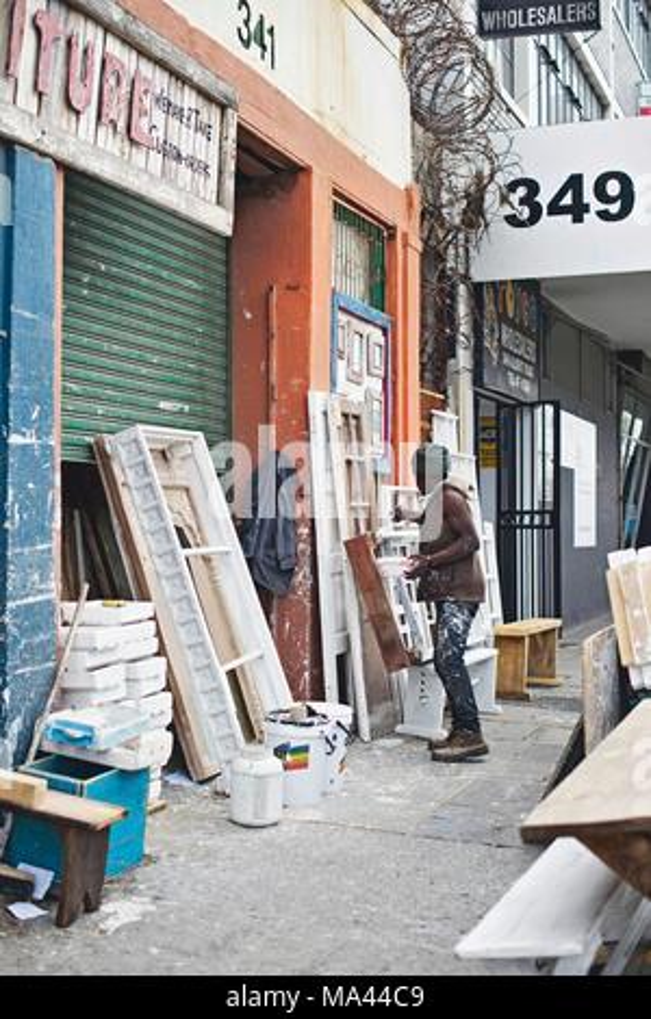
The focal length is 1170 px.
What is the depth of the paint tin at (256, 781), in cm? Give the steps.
Edge pixels: (258, 744), (255, 828)
Real size: about 40.6 cm
Size in the image = sqrt((258 - 255)^2 + (828 - 744)^2) = 84 px
Distance from the camera = focal length * real size / size in the image = 1170 * 40.6 / 84 = 565.5 cm
